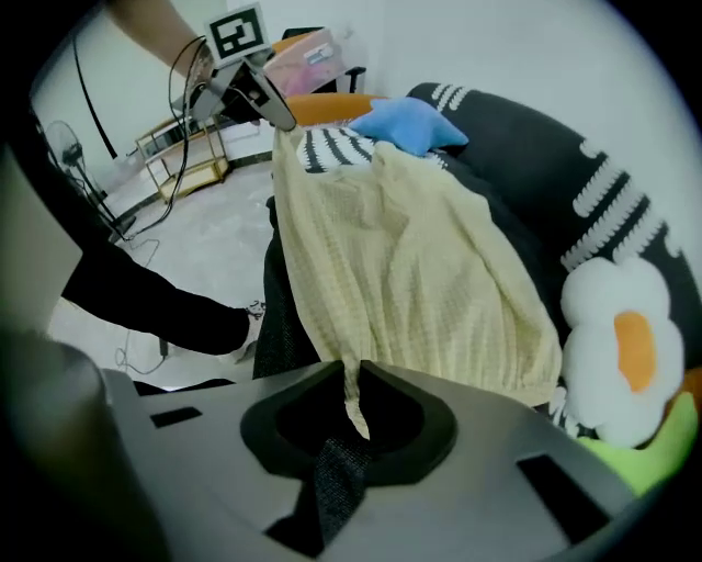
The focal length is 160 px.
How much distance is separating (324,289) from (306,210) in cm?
7.3

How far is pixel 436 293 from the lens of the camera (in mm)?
140

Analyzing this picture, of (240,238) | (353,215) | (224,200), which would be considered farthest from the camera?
(224,200)

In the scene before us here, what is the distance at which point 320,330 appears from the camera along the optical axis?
12.0 cm

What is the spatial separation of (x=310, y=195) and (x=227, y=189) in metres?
1.407

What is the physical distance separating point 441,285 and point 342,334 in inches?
3.98

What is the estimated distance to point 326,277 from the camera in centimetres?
12.6

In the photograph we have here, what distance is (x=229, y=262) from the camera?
65.8 centimetres

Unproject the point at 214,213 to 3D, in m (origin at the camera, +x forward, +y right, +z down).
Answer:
(0.860, -0.894, -0.433)

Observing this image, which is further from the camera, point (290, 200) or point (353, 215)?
point (353, 215)

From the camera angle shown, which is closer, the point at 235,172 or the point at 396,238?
the point at 396,238

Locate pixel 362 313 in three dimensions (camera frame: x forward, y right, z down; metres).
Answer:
(0.127, 0.009, 0.026)

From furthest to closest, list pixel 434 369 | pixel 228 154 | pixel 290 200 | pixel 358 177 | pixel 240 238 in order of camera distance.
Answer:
pixel 228 154 → pixel 240 238 → pixel 358 177 → pixel 290 200 → pixel 434 369

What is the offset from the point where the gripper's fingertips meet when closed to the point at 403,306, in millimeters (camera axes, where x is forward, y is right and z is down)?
(25, 49, -31)

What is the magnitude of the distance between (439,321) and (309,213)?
0.472 ft

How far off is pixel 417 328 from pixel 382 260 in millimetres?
74

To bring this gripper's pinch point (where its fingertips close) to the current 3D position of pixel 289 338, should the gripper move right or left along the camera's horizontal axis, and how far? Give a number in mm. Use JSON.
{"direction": "left", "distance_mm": 48}

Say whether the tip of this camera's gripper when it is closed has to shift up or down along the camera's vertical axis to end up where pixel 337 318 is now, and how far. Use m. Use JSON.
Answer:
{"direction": "up", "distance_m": 0.024}

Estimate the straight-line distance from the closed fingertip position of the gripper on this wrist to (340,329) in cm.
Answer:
2.0

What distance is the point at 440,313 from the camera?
129mm

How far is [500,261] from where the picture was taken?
0.580ft

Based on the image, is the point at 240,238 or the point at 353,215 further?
the point at 240,238

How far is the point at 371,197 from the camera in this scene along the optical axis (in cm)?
22.1

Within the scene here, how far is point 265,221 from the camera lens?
0.797m

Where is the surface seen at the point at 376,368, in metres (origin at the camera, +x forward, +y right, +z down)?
(0.094, 0.015, 0.054)

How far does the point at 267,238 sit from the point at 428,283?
0.778 meters

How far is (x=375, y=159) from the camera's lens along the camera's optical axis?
26.3 centimetres
